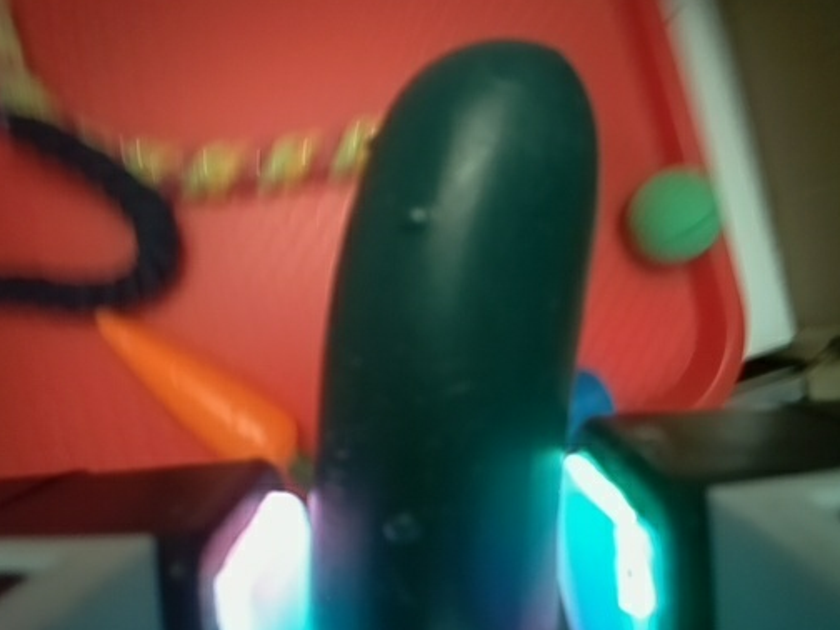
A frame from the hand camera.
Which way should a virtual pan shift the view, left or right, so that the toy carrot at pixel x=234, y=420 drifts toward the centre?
left
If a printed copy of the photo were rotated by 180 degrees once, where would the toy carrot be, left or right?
right
